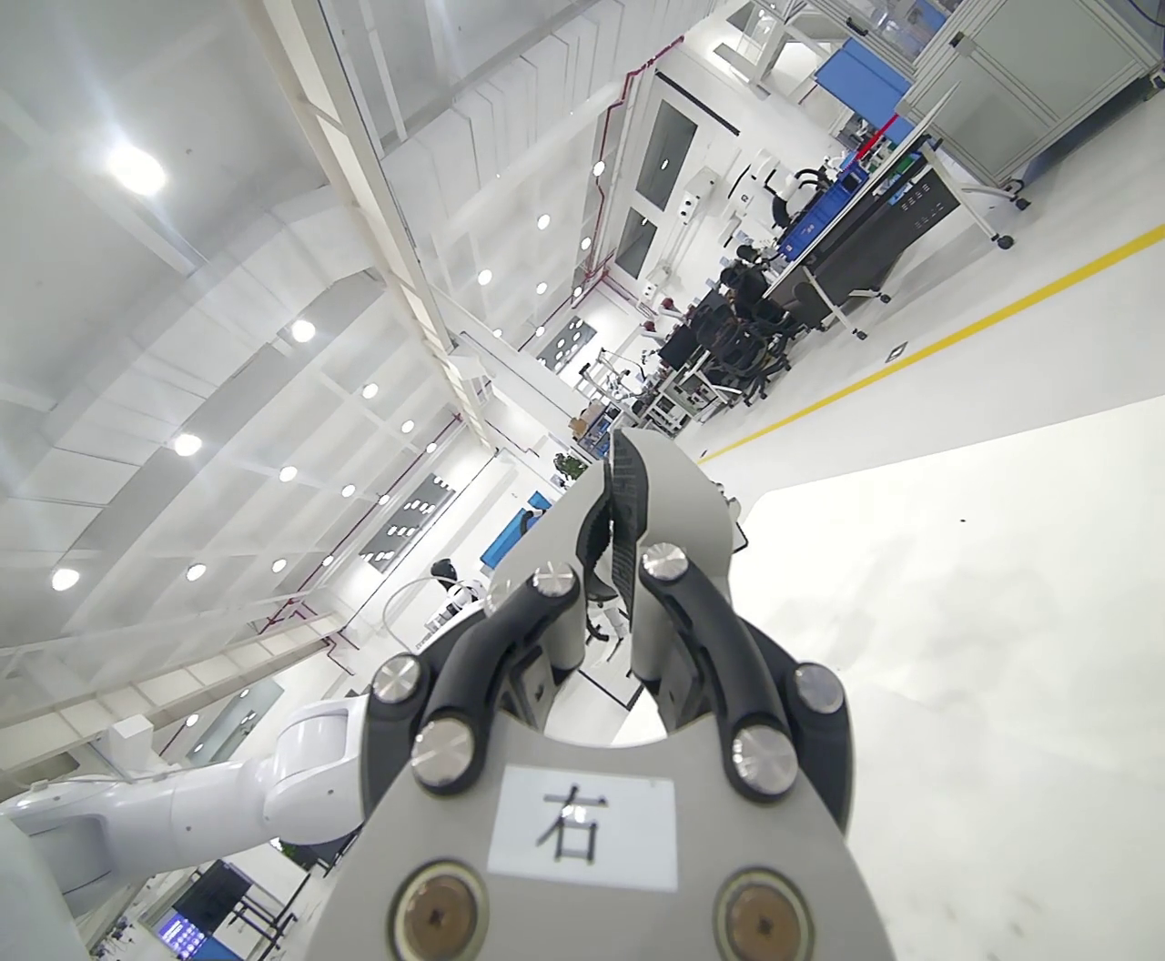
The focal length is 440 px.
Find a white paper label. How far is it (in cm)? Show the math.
Location: (564, 825)
Endpoints: (495, 819), (676, 836)
Size in the image = √((676 - 495)² + (836 - 819)²) = 182 px
True size ≈ 2.4 cm
Depth = focal length × true size / size in the image = 440 × 2.4 / 182 = 5.8 cm
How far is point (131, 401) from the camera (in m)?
2.80
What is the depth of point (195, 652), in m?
4.88
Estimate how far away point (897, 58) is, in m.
2.41
